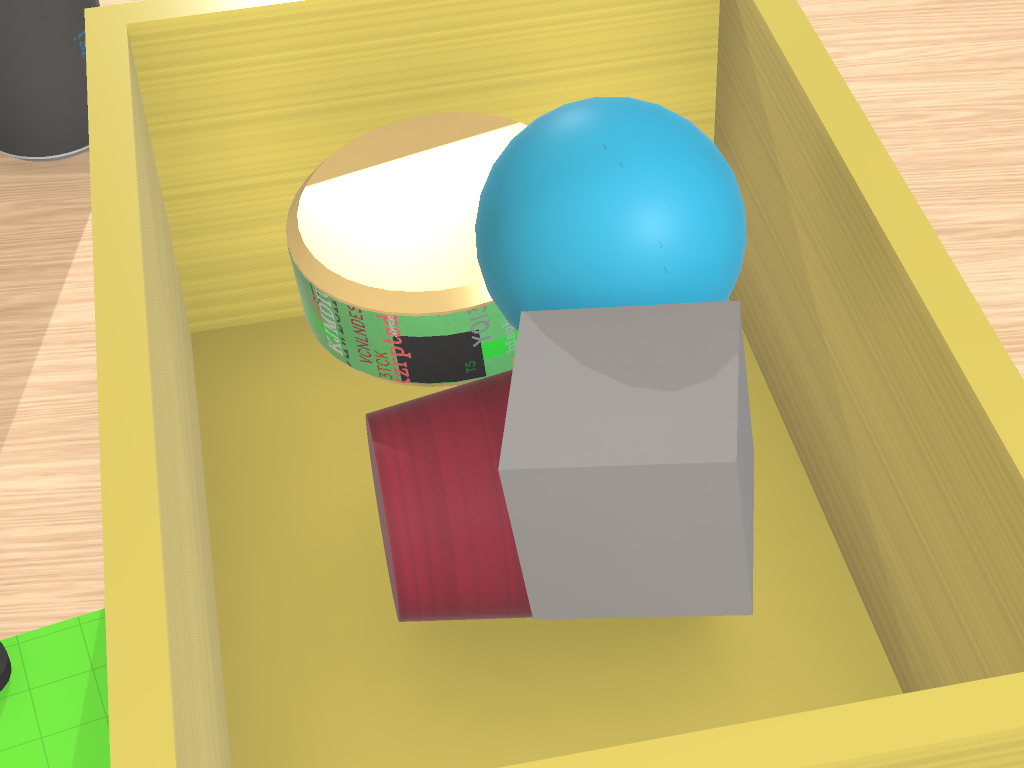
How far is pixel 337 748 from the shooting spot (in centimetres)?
47.9

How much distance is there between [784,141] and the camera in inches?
20.22

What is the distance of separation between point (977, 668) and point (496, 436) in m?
0.129

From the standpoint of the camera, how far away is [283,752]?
1.570 feet

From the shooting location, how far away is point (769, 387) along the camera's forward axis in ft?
1.880

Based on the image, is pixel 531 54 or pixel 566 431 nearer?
pixel 566 431

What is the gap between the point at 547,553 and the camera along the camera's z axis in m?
0.405

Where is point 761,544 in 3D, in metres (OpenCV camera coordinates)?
(0.071, 0.046, 0.526)

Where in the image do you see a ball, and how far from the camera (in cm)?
(609, 212), 42.0 cm

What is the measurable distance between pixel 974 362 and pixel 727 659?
12.7 cm

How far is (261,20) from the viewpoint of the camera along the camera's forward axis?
0.534 meters

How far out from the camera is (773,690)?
48.7 cm

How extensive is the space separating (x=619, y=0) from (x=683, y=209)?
149 mm

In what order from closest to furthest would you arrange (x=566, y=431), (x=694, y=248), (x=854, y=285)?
(x=566, y=431)
(x=694, y=248)
(x=854, y=285)

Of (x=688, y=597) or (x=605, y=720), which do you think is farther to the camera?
(x=605, y=720)

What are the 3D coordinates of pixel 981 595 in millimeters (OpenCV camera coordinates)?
(106, 48, 414)

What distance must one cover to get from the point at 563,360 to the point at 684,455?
42 mm

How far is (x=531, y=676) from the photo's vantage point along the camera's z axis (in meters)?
0.494
